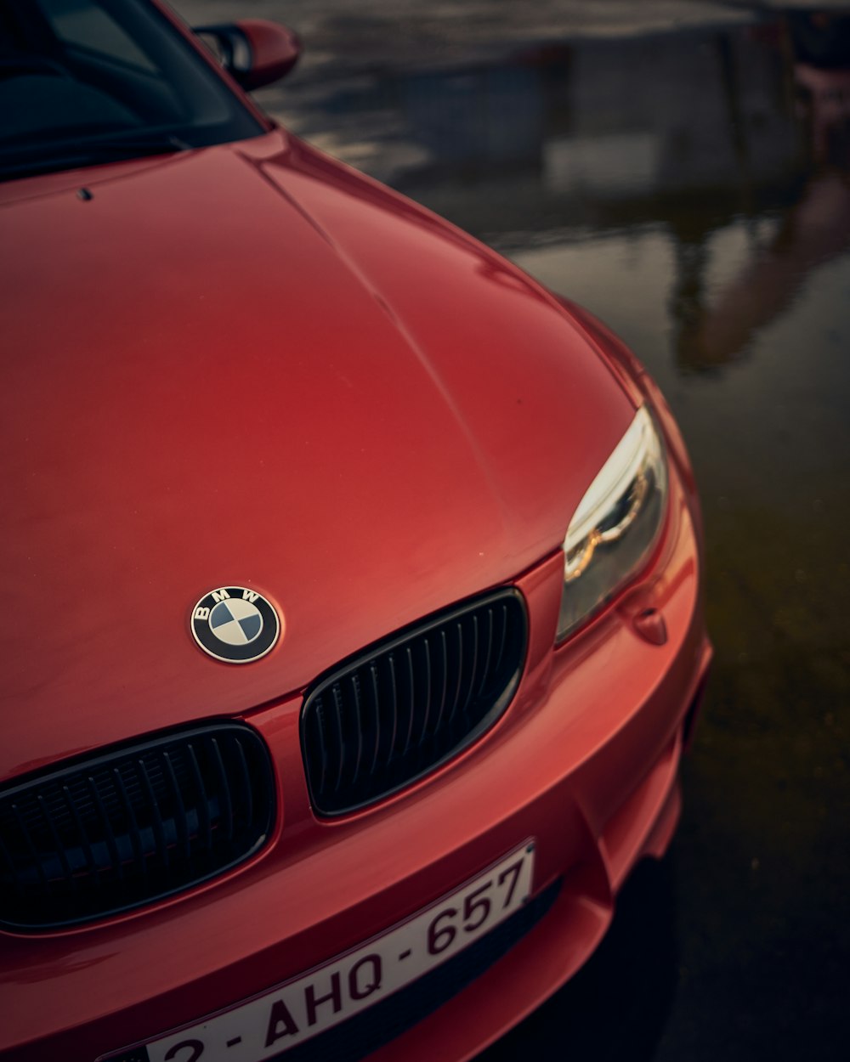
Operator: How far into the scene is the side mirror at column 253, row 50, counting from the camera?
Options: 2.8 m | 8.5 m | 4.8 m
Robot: 2.8 m
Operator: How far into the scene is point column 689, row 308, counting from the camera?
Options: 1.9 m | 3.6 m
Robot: 3.6 m
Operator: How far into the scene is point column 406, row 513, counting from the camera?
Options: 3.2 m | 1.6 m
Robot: 1.6 m
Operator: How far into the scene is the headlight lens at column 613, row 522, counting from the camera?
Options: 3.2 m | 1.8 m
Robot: 1.8 m
